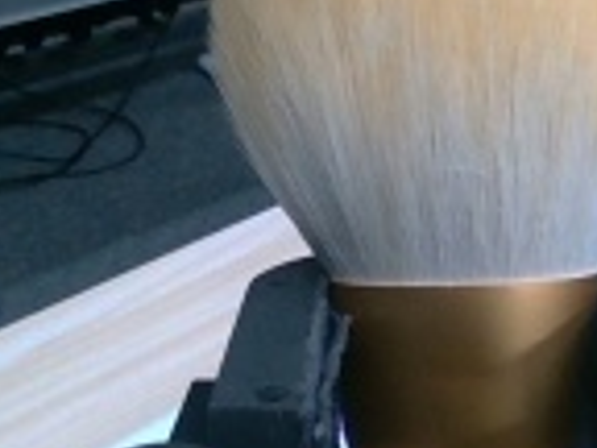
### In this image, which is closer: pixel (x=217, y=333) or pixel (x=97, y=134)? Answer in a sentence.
Between pixel (x=217, y=333) and pixel (x=97, y=134), the one closer to the camera is pixel (x=217, y=333).

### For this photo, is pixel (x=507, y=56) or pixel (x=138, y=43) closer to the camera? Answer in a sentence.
Measured from the camera, the closer of pixel (x=507, y=56) and pixel (x=138, y=43) is pixel (x=507, y=56).

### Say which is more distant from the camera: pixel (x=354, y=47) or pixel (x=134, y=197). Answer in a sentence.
Of pixel (x=354, y=47) and pixel (x=134, y=197), the more remote from the camera is pixel (x=134, y=197).

